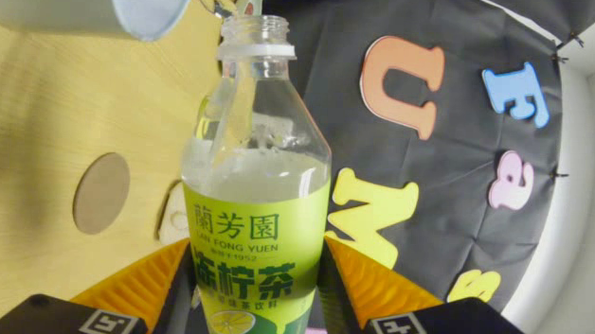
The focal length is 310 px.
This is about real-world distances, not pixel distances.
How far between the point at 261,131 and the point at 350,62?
0.77 metres

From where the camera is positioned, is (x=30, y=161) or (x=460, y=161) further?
(x=460, y=161)

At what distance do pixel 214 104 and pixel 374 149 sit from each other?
2.542 ft

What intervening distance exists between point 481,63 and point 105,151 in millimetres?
1122

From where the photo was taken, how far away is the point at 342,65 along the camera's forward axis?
79.7 centimetres

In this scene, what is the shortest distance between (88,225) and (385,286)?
0.38 metres

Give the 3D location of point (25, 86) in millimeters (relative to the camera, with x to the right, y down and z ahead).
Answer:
(-219, -64, 163)

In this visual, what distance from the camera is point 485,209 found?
0.94 metres

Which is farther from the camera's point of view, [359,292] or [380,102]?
[380,102]

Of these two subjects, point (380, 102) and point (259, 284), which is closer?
point (259, 284)

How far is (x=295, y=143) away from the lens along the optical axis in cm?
11.5

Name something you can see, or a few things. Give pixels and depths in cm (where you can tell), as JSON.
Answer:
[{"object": "round coaster", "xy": [101, 193]}, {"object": "bottle", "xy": [257, 190], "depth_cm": 10.9}]

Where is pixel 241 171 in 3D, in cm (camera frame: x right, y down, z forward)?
(-2.0, 0.2, 10.9)

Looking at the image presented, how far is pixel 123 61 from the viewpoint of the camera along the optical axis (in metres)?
0.30

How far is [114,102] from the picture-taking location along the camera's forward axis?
0.32m

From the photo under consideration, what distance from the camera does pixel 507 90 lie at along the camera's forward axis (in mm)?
909

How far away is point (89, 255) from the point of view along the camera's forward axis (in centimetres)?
35.5

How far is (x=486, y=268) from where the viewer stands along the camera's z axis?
0.98 m
